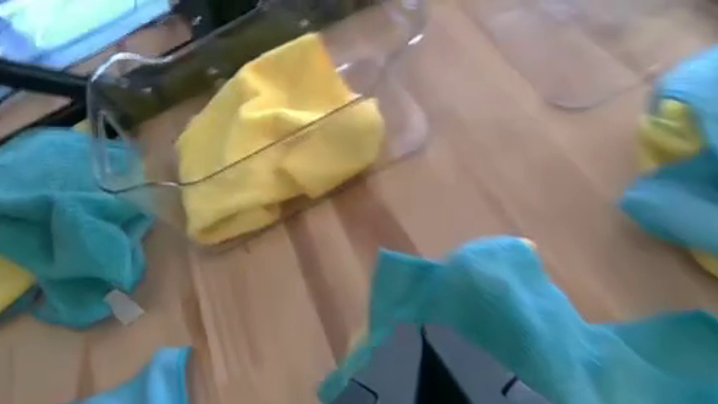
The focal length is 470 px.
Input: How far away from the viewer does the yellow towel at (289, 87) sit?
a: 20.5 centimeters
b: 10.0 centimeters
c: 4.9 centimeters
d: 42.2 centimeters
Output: d
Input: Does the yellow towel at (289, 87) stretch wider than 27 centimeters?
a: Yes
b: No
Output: b
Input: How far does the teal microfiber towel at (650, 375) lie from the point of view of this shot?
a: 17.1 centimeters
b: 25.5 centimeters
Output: b
